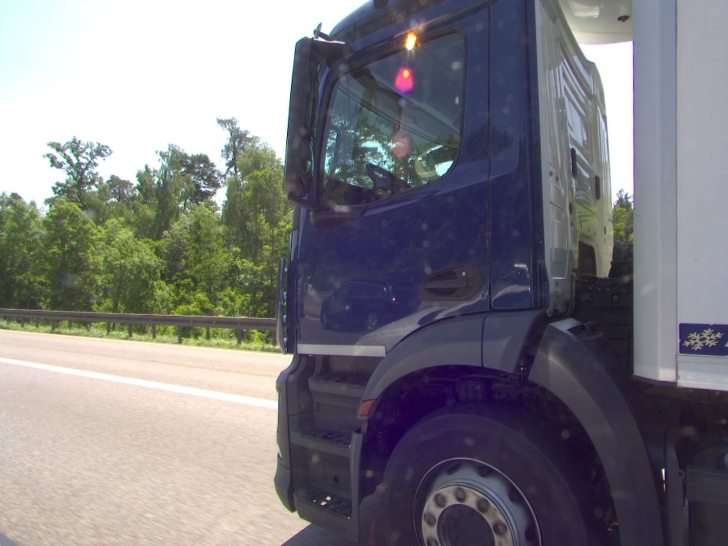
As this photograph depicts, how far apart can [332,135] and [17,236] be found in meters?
47.1

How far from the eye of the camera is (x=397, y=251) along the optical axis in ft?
7.50

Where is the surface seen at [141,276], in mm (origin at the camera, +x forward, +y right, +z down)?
(30089, -13520, 241)

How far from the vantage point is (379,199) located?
95.3 inches

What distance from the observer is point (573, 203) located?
1870 millimetres

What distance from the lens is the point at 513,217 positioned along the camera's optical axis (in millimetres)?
1974

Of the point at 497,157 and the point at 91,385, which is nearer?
the point at 497,157

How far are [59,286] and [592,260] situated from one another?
55182 mm

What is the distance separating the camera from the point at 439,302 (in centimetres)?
215

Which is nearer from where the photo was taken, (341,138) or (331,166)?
(331,166)

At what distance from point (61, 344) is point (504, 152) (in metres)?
15.0

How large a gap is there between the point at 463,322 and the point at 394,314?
0.36m

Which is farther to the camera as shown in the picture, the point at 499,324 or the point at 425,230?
the point at 425,230

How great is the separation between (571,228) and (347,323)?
3.83 ft

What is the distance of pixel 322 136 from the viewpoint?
215 centimetres

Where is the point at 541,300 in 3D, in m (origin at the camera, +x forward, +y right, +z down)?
(1.88, 0.71, 0.10)

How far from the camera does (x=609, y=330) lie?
2013 mm

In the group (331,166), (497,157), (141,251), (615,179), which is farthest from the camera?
(141,251)

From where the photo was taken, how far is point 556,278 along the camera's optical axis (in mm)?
1876

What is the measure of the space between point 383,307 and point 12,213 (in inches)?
1900

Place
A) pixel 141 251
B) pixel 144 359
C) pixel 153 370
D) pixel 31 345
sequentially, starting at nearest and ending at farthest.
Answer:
pixel 153 370
pixel 144 359
pixel 31 345
pixel 141 251

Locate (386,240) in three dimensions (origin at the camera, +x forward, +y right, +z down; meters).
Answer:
(2.33, 0.11, -0.15)

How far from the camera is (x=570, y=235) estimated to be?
6.12 feet
